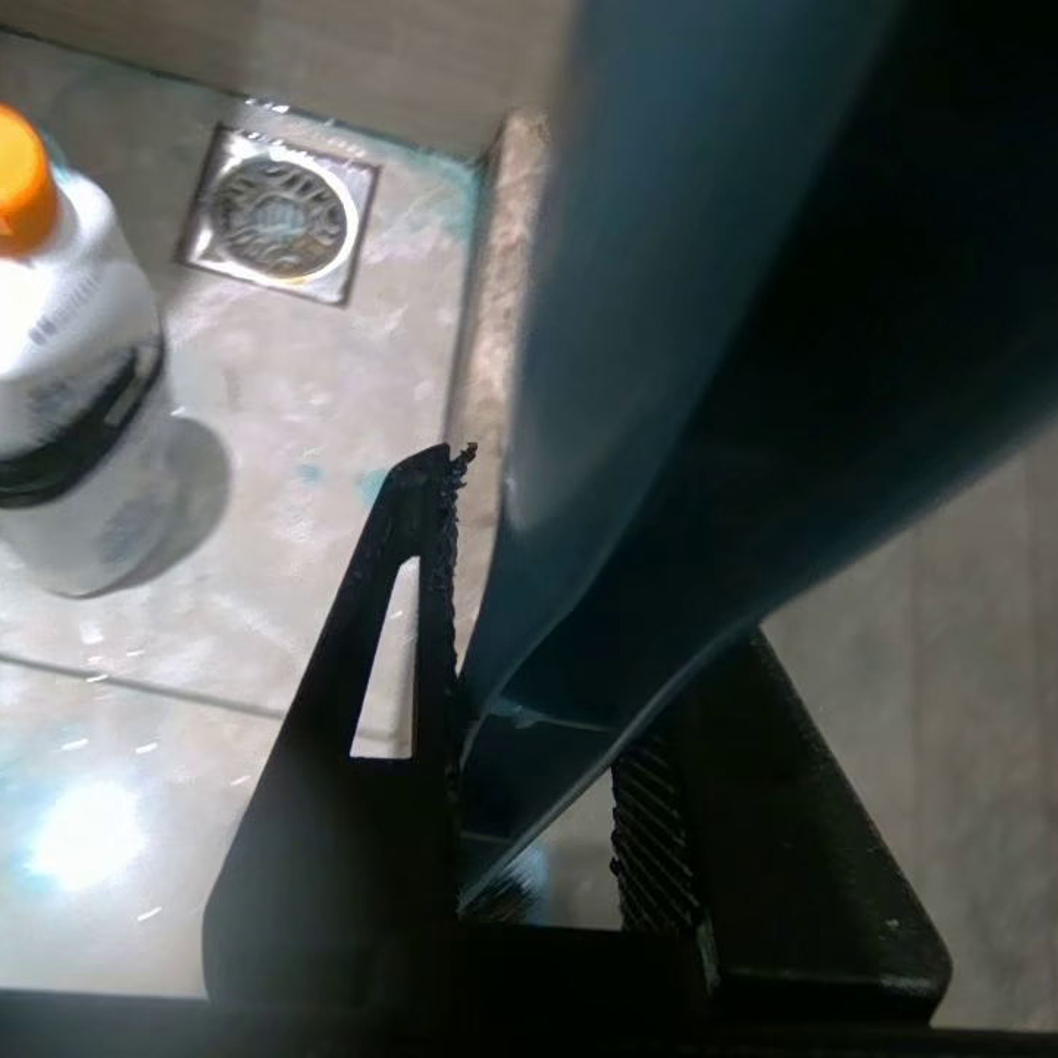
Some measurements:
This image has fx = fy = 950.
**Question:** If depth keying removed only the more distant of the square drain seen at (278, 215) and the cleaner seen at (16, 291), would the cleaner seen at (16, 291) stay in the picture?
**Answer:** yes

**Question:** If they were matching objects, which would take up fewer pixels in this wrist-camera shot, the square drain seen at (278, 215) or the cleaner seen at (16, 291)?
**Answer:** the square drain

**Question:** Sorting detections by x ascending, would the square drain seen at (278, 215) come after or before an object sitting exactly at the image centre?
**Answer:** before

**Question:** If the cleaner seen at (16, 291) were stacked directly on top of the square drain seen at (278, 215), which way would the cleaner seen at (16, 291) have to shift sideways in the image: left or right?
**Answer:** right

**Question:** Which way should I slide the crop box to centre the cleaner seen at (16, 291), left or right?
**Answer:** left

